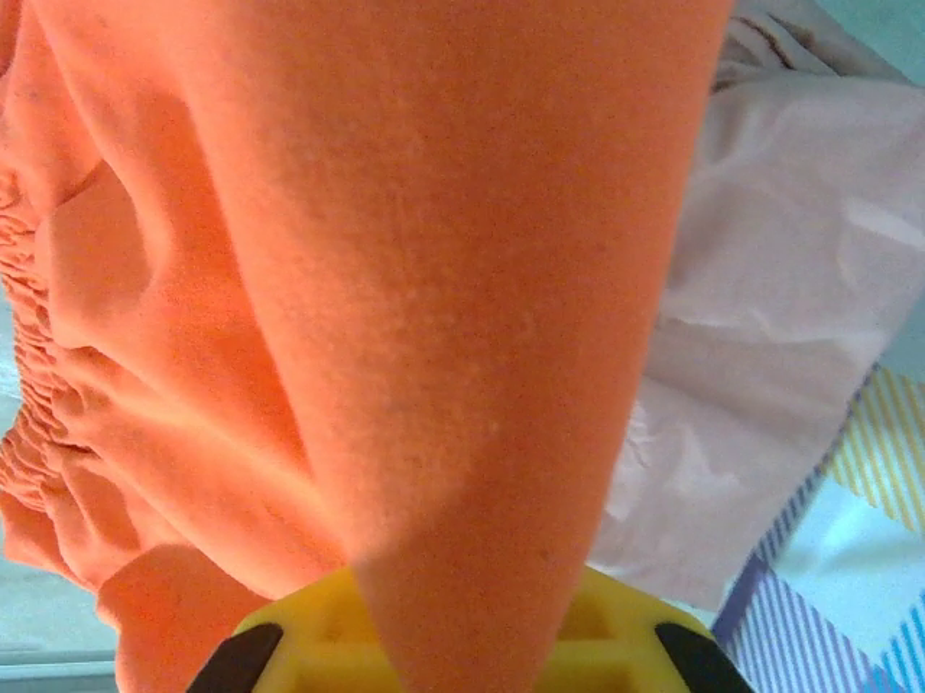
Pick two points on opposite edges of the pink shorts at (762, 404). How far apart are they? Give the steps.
Physical size ≈ 30.9 cm
Opposite edges: (710, 608), (856, 43)
Apparent size = √((856 − 710)² + (608 − 43)²) = 584 px
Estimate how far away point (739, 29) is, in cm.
23.7
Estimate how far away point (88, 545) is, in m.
0.177
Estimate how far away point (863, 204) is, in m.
0.239
